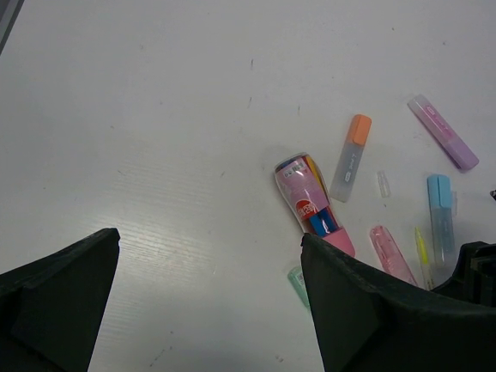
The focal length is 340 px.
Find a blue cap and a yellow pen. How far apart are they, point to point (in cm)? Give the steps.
Blue cap: pixel (439, 192), depth ~ 41.3 cm
Yellow pen: pixel (420, 245), depth ~ 40.8 cm
Difference in the image plane ~ 7.0 cm
Depth difference = 41.3 - 40.8 = 0.5 cm
Straight-line distance = sqrt(difference in the image plane**2 + depth difference**2) = sqrt(7.0**2 + 0.5**2) = 7.0 cm
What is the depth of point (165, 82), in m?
0.41
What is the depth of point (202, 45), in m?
0.43
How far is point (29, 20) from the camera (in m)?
0.41
